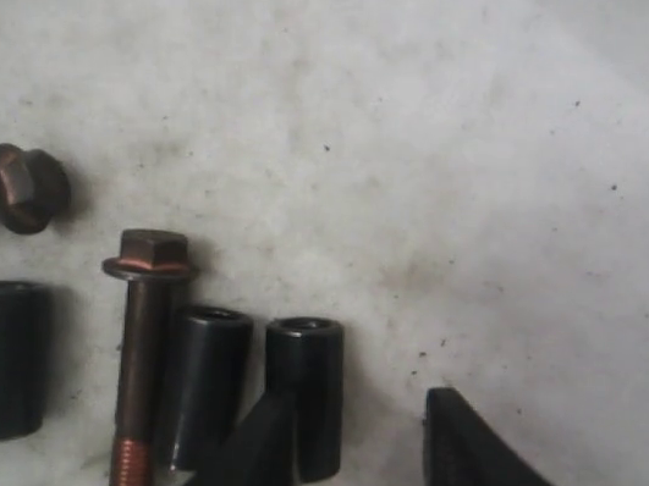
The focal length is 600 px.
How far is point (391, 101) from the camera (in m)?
0.139
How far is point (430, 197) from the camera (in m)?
0.140
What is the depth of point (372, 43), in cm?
13.8
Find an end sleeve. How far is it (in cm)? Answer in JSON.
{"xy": [306, 396], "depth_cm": 12.9}
